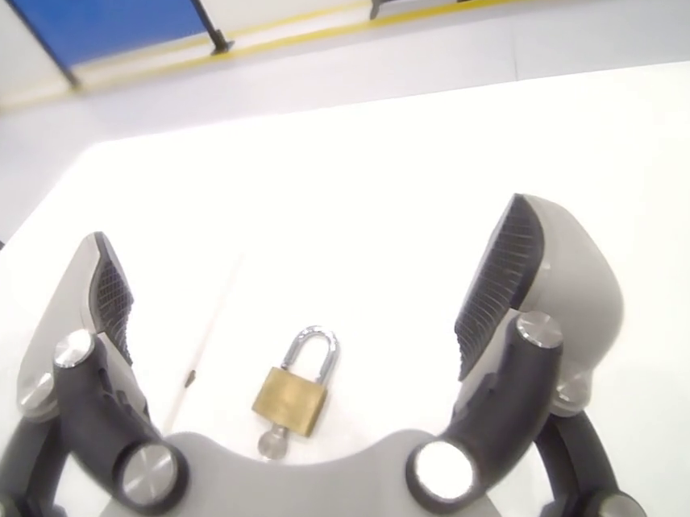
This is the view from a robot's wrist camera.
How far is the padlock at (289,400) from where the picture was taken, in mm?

264 mm.

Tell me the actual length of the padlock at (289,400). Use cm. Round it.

7 cm.

